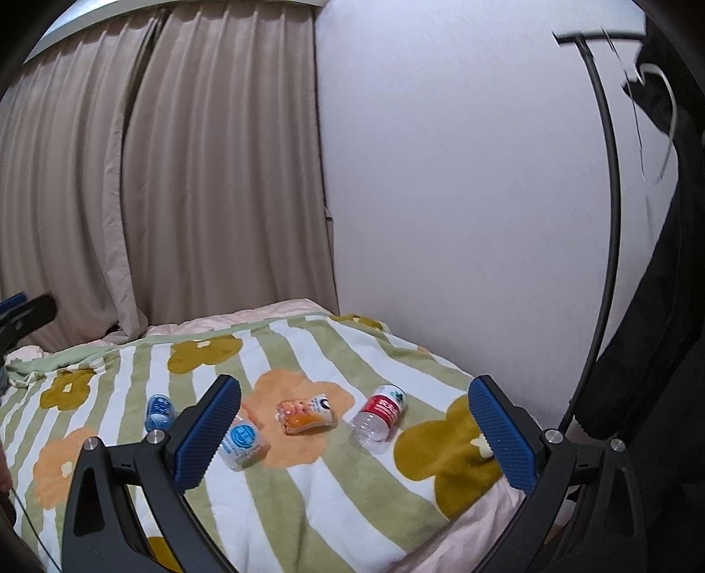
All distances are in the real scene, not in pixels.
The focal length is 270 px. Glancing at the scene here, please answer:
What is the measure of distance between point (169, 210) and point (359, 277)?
86.5 cm

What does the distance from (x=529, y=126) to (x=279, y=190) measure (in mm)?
1011

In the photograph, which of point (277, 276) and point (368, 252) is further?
point (277, 276)

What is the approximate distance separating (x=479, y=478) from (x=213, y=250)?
1.172 m

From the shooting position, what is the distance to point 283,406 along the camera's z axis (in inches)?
15.87

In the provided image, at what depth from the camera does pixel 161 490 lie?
43 millimetres

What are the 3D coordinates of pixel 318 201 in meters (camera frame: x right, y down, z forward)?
(-0.150, -0.443, 1.170)

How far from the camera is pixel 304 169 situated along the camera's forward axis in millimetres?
1122

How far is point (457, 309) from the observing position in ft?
2.302

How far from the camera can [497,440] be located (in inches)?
3.16

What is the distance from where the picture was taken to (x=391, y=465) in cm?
32.9

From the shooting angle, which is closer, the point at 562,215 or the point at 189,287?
the point at 562,215

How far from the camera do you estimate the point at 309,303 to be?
1.182m

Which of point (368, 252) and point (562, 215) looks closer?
point (562, 215)

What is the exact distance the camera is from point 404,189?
2.508 ft

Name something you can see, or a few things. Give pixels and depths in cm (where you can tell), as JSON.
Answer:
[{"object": "blue cup", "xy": [160, 412], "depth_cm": 37.5}, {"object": "curtain", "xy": [176, 176], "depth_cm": 89.0}, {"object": "clothes rack", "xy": [613, 212]}, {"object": "red label", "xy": [384, 413], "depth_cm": 38.7}, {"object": "orange cup", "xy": [305, 414], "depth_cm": 40.0}, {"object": "blue label", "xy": [243, 444], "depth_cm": 33.7}]

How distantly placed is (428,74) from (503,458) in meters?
0.847

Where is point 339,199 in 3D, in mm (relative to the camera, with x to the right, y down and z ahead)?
(-52, -423, 1094)
